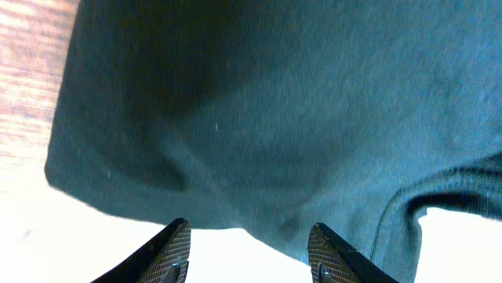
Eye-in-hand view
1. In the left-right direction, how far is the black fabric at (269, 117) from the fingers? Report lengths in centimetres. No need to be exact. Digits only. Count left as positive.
-1
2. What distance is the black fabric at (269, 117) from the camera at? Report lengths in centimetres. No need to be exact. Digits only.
13
